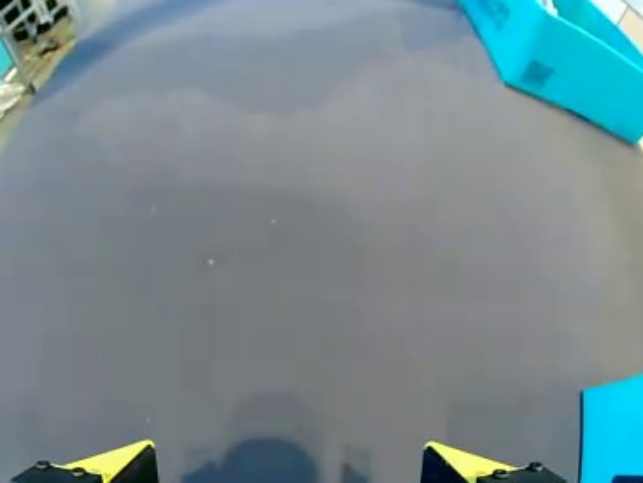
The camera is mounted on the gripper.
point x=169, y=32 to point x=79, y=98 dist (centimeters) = 16.4
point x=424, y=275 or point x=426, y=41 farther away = point x=426, y=41
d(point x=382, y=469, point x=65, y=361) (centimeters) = 25.1
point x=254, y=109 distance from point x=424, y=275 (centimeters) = 23.2
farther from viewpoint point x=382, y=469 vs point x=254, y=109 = point x=254, y=109
